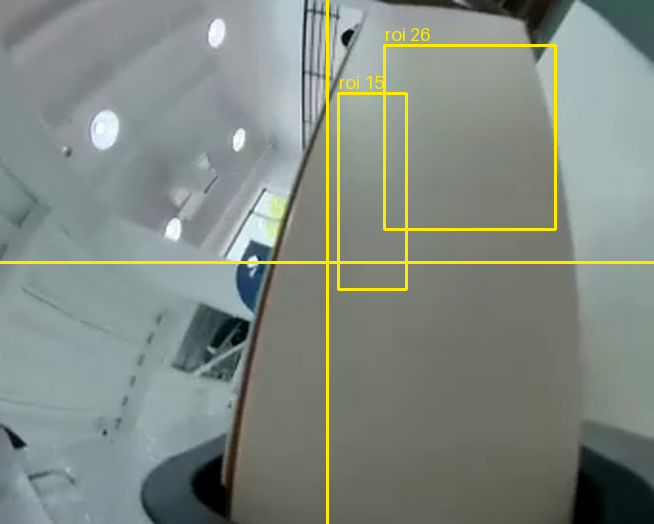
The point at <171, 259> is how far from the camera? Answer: 1.77 m
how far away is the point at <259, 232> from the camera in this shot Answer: 9.25 m
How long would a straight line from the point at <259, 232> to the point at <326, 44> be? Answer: 5.64 m
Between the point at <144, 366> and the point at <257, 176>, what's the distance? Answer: 7.61 m
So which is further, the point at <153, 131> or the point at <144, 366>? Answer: the point at <153, 131>
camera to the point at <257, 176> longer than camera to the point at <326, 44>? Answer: yes
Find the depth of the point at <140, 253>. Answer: 1.79 m
